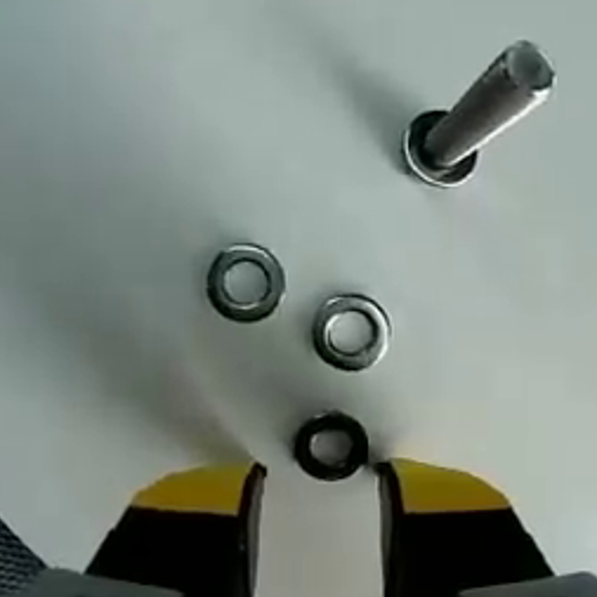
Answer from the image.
What does the small grey washer at (340, 307) measure across?
0.8 inches
How much distance separates the camera from the small grey washer at (340, 307)?
A) 4.9 inches B) 2.7 inches
A) 4.9 inches
